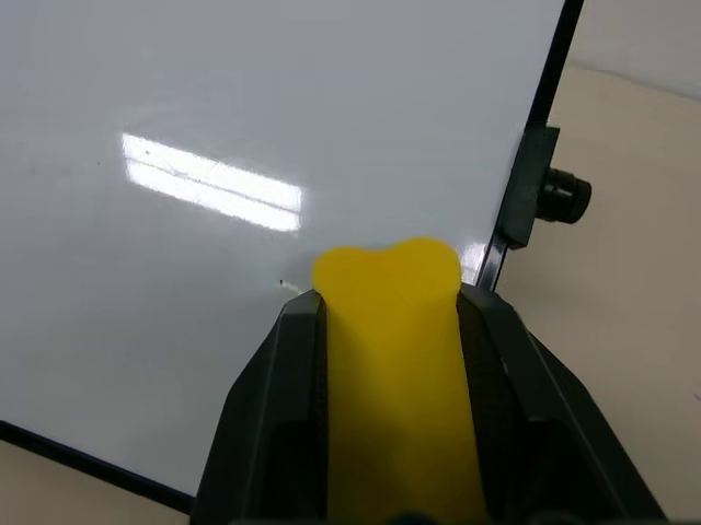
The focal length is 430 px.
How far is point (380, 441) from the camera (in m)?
0.083
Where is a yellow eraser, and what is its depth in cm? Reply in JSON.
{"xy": [393, 362], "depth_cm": 8.9}
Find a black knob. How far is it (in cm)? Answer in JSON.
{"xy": [564, 196], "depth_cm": 12.0}
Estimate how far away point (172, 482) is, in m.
0.097
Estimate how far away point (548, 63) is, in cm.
12.3
